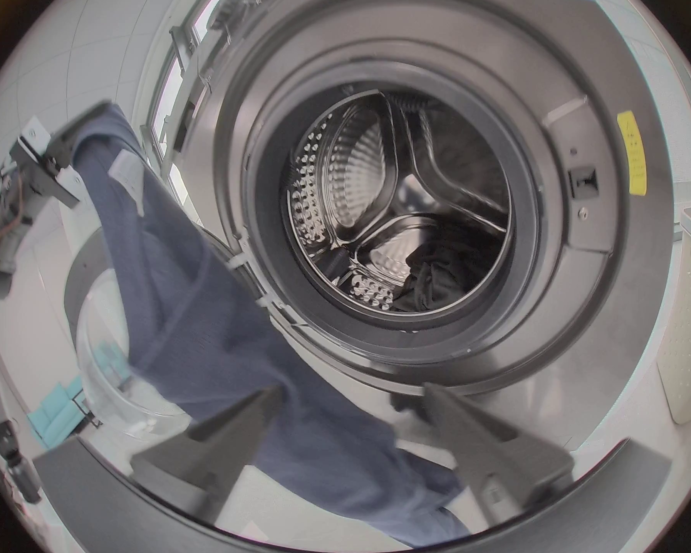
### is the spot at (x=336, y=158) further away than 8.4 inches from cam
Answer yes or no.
Yes

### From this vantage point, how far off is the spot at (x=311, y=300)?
310 millimeters

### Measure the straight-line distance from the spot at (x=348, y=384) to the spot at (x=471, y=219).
408 millimeters

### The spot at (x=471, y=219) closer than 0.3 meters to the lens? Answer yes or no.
No

